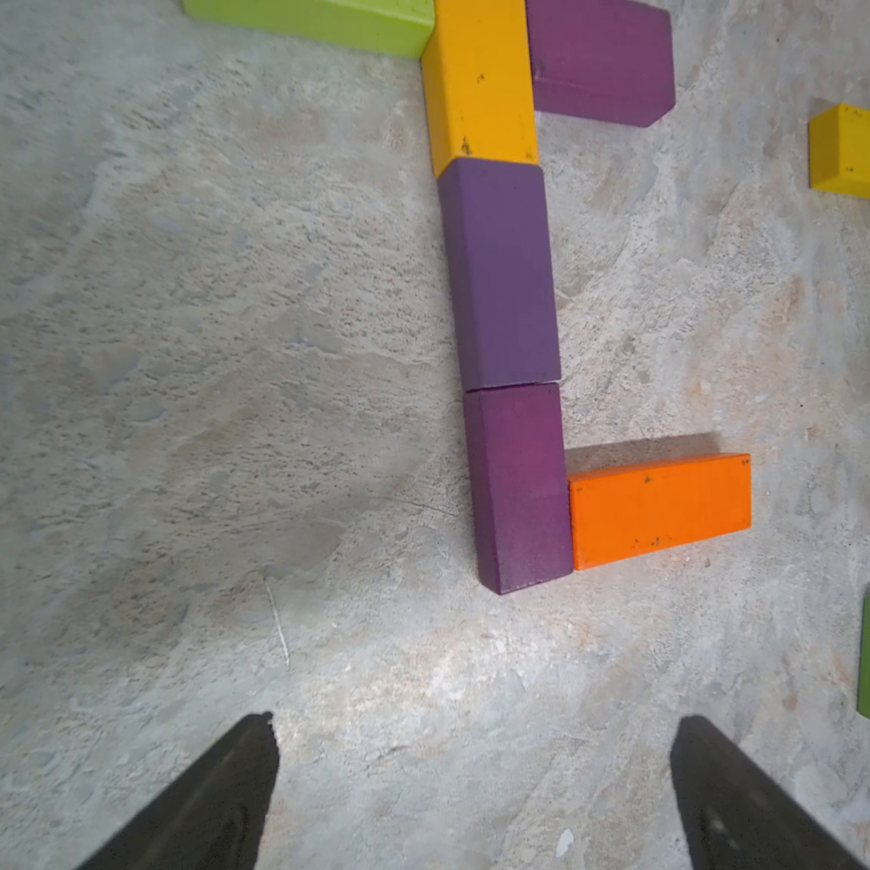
Q: The purple block at (x=523, y=541) — how long is it? No need to be exact.
A: Roughly 56 mm.
Q: What's the minimum gripper opening that fits around the orange block at (x=639, y=509)? No need to be exact.
A: Roughly 29 mm.
Q: width check, the purple block at (x=523, y=541) vs 13 mm: is it wider
A: Yes.
